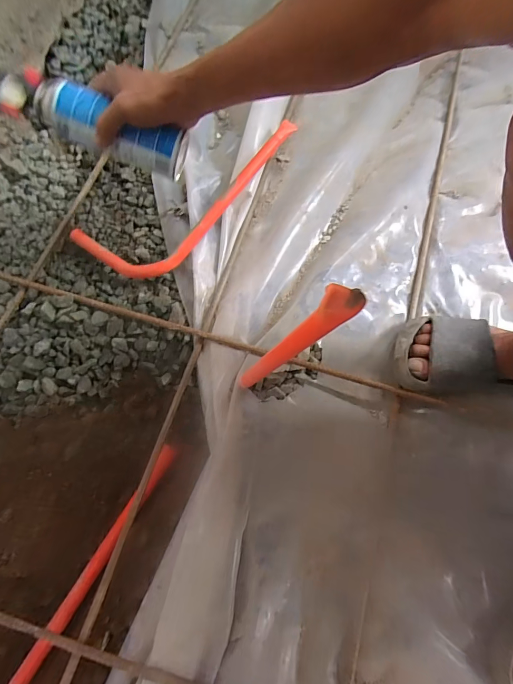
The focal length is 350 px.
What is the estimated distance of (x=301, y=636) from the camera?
18.01 inches

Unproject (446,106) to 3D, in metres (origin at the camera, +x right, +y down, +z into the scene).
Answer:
(0.391, -0.486, 0.710)

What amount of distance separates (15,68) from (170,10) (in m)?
0.37

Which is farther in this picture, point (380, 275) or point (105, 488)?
point (380, 275)

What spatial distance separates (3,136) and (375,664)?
101.5 cm

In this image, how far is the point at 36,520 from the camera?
1.608 ft

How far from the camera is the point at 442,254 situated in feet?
2.01

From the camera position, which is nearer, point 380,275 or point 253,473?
point 253,473

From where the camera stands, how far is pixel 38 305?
0.53 meters

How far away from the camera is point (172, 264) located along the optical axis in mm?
563

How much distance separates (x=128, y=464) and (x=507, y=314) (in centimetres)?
65.9

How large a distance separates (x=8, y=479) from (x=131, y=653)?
26.6 cm

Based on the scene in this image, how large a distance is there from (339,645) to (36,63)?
1.07 meters

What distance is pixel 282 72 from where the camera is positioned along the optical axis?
353mm

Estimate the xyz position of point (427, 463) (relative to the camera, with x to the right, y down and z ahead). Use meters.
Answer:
(0.257, 0.182, 0.535)

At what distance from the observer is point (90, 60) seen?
698mm

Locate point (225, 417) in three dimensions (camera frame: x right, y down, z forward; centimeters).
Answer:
(-4.3, 10.3, 48.6)

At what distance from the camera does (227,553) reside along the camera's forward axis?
454 mm

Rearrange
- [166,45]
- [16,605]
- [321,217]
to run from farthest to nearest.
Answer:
1. [166,45]
2. [321,217]
3. [16,605]

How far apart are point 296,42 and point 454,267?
446mm

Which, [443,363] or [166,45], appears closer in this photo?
[443,363]

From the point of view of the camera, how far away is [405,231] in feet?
2.02

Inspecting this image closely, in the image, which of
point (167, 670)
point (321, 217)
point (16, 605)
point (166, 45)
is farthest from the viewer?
point (166, 45)
